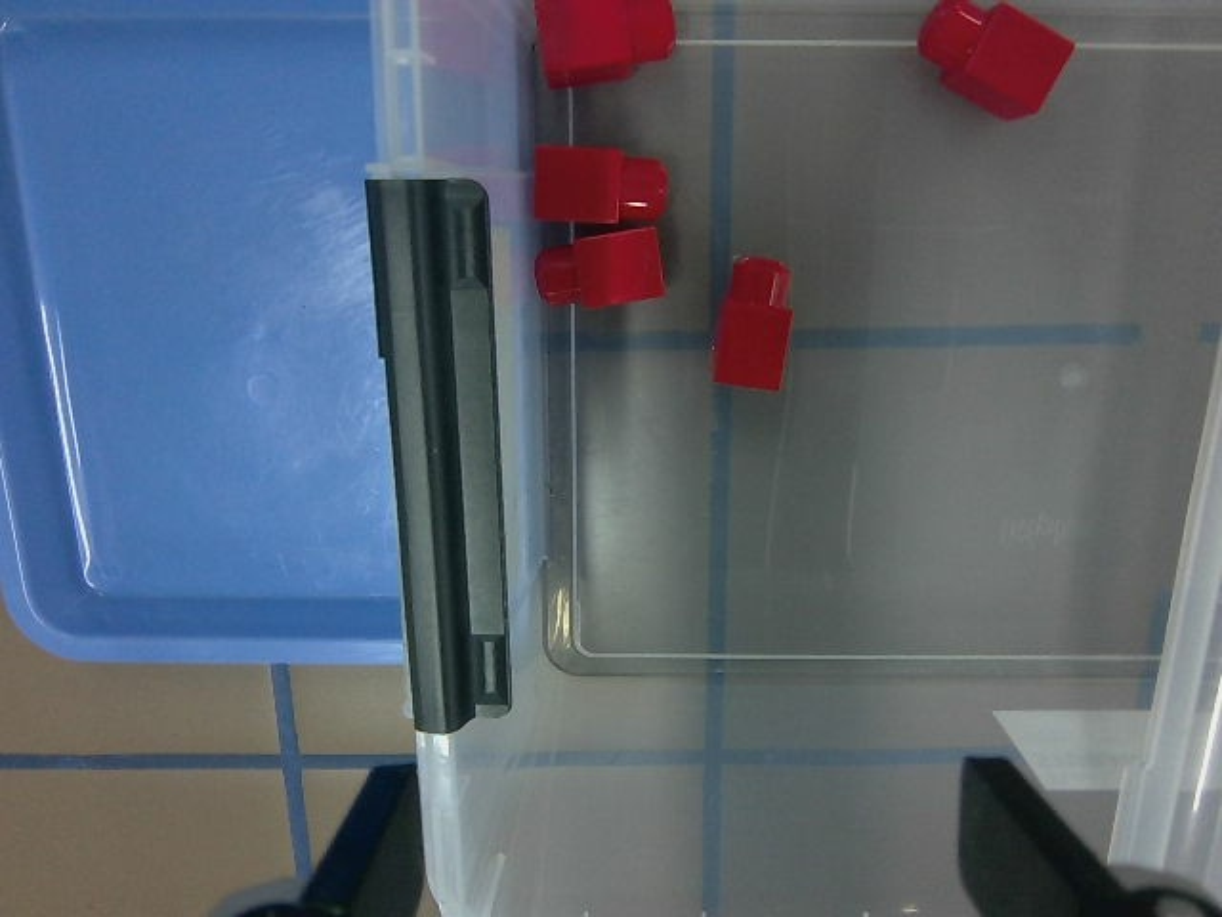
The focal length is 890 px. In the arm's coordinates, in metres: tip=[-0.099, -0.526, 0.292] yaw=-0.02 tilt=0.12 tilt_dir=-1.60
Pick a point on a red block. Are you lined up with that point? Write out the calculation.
Red block: at (757, 319)
Where the gripper would land: (644, 440)
Error right in the picture ≈ 0.050 m
Error up in the picture ≈ 0.063 m
Picture right, in the arm's axes = (cos(yaw), sin(yaw)) = (cos(-0.02), sin(-0.02)) = (1.000, -0.020)
Picture up, in the arm's axes = (-sin(yaw), cos(yaw)) = (0.020, 1.000)
Move = error right × picture right + error up × picture up = 0.050 × (1.000, -0.020) + 0.063 × (0.020, 1.000) = (0.051, 0.062) m
Target = tip + move = (-0.099, -0.526) + (0.051, 0.062) = (-0.048, -0.464) m
Distance to move = √(0.051² + 0.062²) = 0.080 m
Lined up (within 0.02 m)? 0.080 ≥ 0.02, so no
